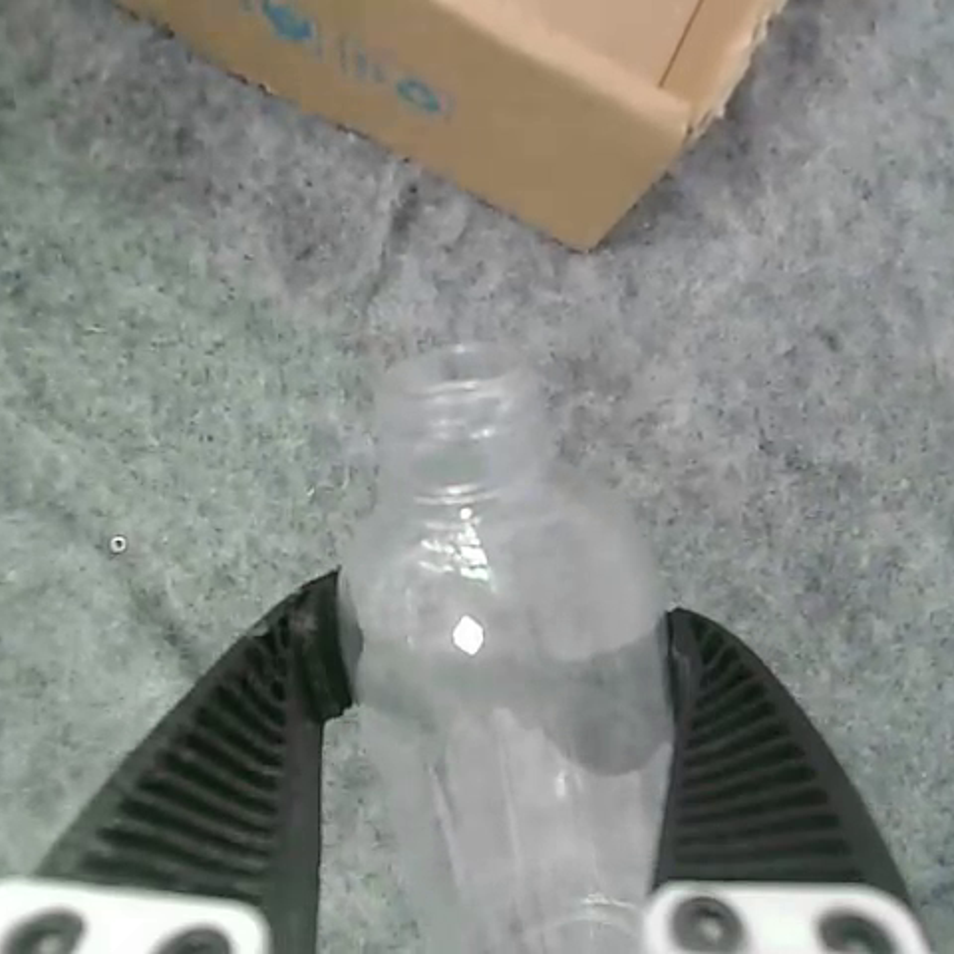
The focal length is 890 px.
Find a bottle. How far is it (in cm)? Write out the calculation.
Position in the image: (503, 611)
Endpoints: (347, 662), (663, 641)
Apparent size = √((663 - 347)² + (662 - 641)²) = 317 px
Actual size ≈ 4.6 cm
Distance from the camera = focal length × actual size / apparent size = 890 × 4.6 / 317 = 12.9 cm
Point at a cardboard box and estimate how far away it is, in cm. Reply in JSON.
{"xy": [553, 108], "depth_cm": 13.3}
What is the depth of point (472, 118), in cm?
14.6
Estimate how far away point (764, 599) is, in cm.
18.2
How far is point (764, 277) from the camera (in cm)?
18.9
